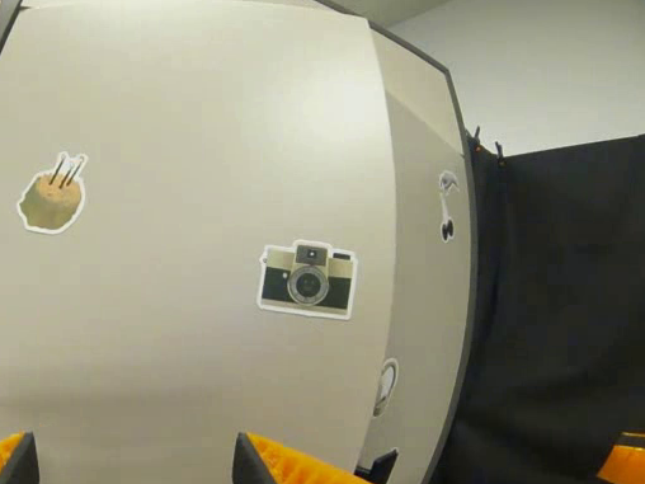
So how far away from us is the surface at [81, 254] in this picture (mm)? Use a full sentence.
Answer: From the lens, the surface at [81, 254] is about 188 mm away.
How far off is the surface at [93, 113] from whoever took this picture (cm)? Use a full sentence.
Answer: The surface at [93, 113] appears at a camera distance of 20.5 cm.
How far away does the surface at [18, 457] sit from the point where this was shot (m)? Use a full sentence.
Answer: Relative to the camera, the surface at [18, 457] sits at a depth of 0.090 m.
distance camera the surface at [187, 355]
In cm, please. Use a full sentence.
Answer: From the lens, the surface at [187, 355] is about 20.0 cm away.
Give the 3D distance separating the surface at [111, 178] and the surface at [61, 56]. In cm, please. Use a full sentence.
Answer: The estimated distance from the surface at [61, 56] to the surface at [111, 178] is 11.5 cm.
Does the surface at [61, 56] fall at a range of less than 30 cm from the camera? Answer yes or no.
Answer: Yes
